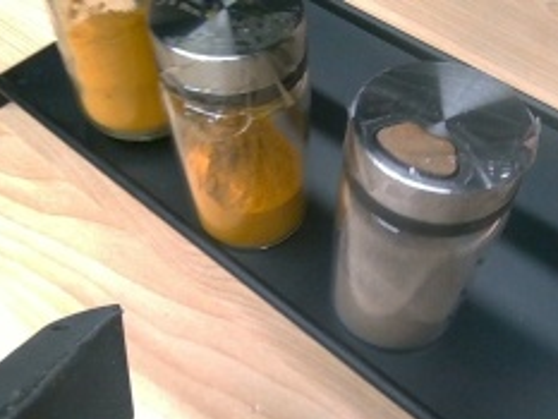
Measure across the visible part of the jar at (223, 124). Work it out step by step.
Physical size ~ 5.7 cm
Edges: (173, 124), (307, 124)
Apparent size = 307 - 173 = 134 px
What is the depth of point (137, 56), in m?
0.261
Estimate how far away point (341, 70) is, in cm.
34.8
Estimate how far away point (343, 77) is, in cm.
34.4
